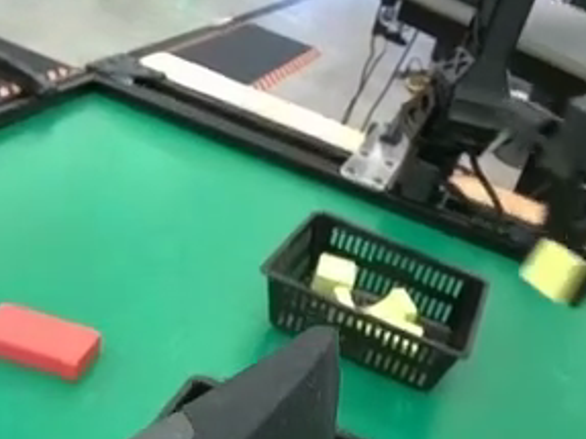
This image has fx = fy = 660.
the surface at (517, 246) distance from viewpoint: 69.5 centimeters
the surface at (84, 21) distance from viewpoint: 361.7 centimeters
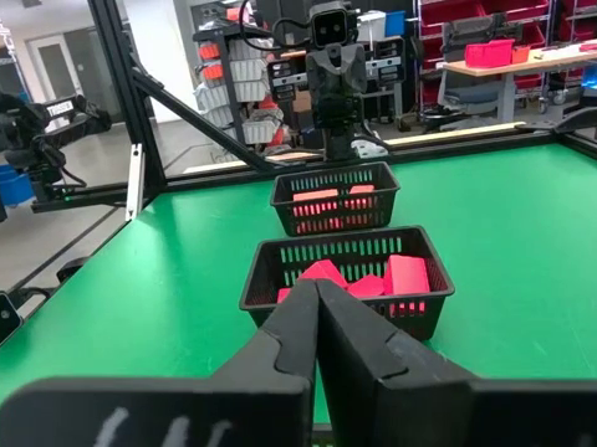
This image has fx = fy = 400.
the surface at (587, 167) distance from viewpoint: 56.1 centimeters
the surface at (450, 369) distance from viewpoint: 6.2 centimeters
